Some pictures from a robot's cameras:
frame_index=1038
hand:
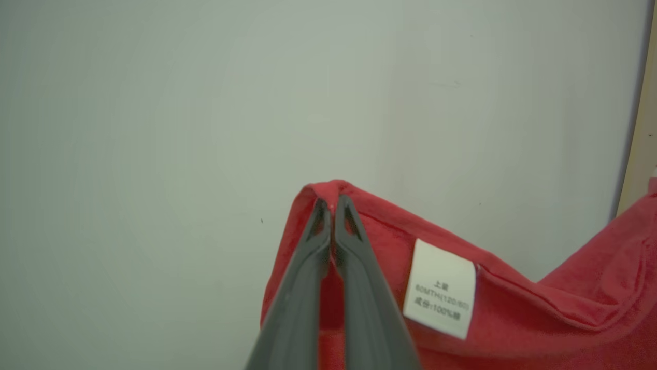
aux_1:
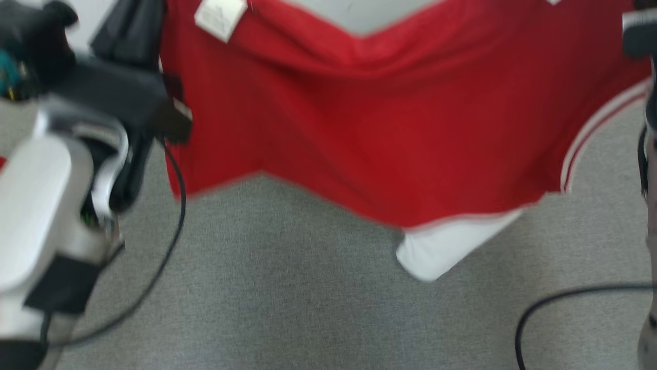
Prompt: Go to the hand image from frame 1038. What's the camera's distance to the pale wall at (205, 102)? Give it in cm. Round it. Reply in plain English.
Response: 38 centimetres.

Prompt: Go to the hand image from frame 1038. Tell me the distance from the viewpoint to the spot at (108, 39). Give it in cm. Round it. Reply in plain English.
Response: Looks like 36 centimetres.

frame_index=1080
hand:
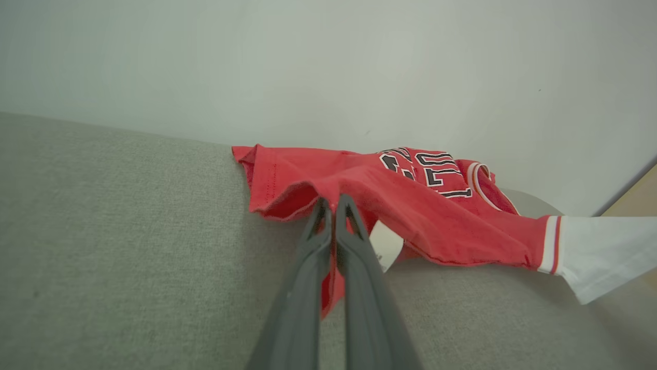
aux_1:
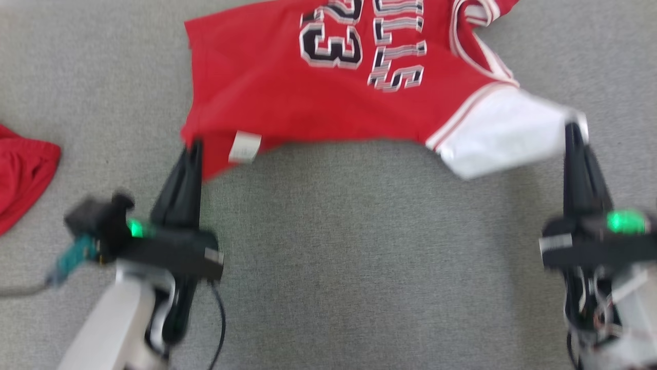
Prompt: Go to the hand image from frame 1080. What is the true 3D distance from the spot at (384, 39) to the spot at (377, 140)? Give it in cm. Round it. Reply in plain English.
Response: Estimated: 18 centimetres.

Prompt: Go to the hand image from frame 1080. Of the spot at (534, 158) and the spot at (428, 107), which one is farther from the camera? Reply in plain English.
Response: The spot at (534, 158) sits farther back.

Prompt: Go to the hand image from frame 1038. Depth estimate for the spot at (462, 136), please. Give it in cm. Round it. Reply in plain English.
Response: I'd say 57 centimetres.

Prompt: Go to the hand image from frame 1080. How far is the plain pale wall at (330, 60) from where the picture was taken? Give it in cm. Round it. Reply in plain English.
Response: Somewhere near 40 centimetres.

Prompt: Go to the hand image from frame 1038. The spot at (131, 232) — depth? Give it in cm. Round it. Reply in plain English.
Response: Roughly 36 centimetres.

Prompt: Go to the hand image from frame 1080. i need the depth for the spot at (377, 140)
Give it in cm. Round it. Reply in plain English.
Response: Approximately 51 centimetres.

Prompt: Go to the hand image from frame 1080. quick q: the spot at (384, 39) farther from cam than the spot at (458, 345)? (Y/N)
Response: Y

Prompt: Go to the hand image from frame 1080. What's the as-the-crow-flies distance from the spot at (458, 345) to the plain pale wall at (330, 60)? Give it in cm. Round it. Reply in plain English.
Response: roughly 39 centimetres

